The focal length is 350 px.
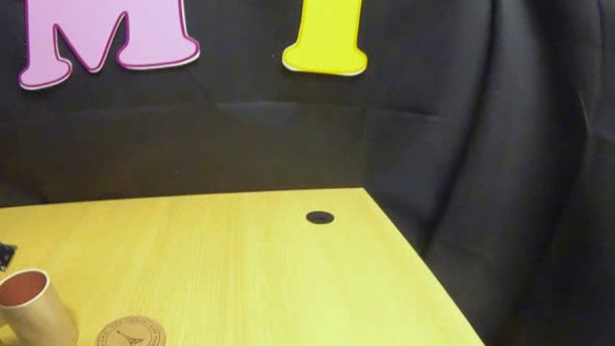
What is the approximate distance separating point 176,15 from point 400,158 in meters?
0.565

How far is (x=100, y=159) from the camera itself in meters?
0.612

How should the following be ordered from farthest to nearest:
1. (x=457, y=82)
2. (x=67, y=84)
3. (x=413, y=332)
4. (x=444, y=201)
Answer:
(x=444, y=201), (x=457, y=82), (x=67, y=84), (x=413, y=332)

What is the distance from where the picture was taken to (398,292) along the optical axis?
0.398m

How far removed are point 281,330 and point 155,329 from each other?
0.147 metres

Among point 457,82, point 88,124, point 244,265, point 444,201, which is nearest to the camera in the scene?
point 244,265

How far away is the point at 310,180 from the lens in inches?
29.10

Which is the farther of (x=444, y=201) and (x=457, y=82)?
(x=444, y=201)

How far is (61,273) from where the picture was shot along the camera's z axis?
399mm

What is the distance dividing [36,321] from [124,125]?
466 mm

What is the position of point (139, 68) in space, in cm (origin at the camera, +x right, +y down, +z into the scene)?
(-29.8, -23.3, 54.8)

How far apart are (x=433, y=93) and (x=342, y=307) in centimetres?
54.2

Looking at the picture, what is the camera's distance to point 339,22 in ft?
1.913

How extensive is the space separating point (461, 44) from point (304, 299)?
2.146 feet

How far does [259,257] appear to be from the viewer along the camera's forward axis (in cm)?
48.0

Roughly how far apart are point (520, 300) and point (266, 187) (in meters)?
0.622

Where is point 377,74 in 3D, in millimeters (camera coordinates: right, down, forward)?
(145, -227, 647)

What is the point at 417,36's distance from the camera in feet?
2.032

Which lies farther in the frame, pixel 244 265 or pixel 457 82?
pixel 457 82

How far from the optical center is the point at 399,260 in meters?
0.472

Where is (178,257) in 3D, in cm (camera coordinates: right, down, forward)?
(-19.5, 14.3, 47.0)

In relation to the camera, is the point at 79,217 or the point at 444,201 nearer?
the point at 79,217

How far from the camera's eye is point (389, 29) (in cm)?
60.6
